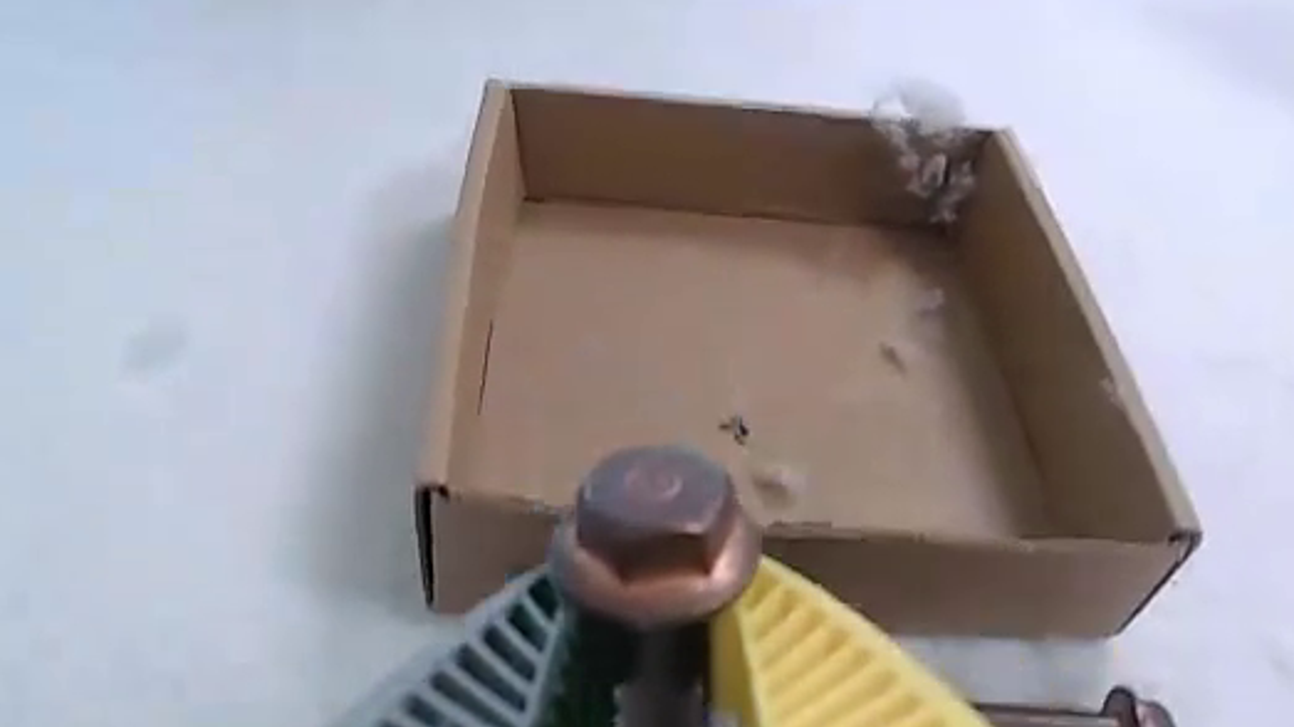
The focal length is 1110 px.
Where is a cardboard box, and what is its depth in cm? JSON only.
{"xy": [671, 265], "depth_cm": 34.4}
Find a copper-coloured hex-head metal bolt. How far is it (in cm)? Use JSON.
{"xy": [656, 550], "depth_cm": 10.7}
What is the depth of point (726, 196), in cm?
36.1
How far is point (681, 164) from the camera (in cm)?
35.1
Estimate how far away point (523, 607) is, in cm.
11.2
